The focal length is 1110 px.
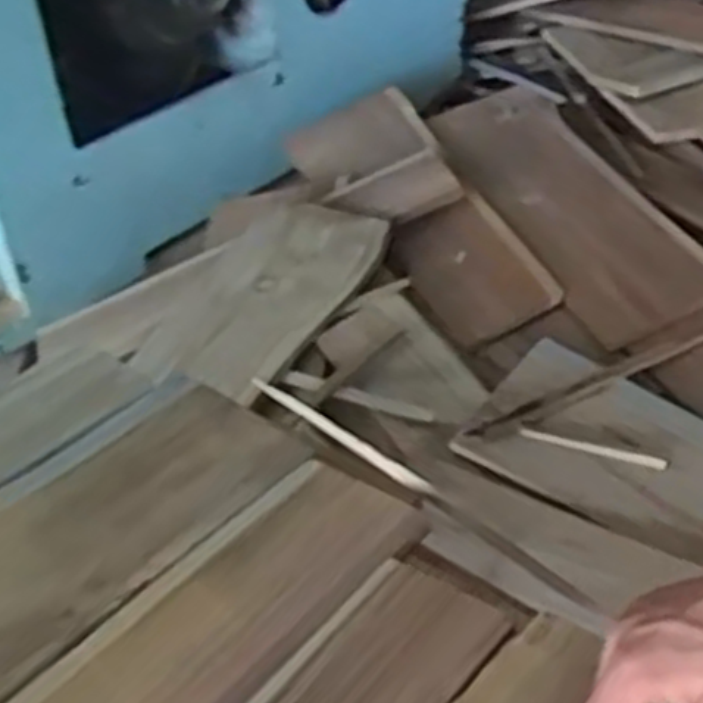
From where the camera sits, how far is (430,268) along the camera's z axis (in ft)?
3.947

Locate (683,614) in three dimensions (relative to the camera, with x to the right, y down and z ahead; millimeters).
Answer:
(145, 114, 482)

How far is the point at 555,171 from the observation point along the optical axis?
131.6cm

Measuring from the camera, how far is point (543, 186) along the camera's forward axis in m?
1.296

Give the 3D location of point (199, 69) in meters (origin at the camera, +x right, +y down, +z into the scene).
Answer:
(-0.196, -0.366, 1.446)

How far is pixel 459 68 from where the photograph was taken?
69.76 inches

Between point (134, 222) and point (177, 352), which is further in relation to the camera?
point (134, 222)

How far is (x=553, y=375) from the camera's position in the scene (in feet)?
3.467

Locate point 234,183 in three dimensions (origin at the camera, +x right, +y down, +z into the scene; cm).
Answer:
(-15.8, -23.2, 153.1)

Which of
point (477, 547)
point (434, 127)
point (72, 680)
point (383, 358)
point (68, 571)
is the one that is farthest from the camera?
point (434, 127)

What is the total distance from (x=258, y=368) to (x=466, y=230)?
0.283m

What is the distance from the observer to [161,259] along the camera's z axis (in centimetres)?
146.0

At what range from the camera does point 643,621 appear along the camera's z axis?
493mm

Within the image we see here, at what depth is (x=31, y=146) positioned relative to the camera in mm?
1283

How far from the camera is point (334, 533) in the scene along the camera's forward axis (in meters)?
0.702

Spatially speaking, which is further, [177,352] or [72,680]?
[177,352]

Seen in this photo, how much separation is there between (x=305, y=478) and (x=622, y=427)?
38.6 centimetres

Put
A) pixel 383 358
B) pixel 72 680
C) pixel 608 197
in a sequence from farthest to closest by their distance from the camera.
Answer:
pixel 608 197 > pixel 383 358 > pixel 72 680

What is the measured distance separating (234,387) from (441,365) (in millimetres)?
222

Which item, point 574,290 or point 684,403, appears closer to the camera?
point 684,403

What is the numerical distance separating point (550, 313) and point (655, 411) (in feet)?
0.566

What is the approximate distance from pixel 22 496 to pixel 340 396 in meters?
0.372

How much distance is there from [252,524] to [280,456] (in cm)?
6.4
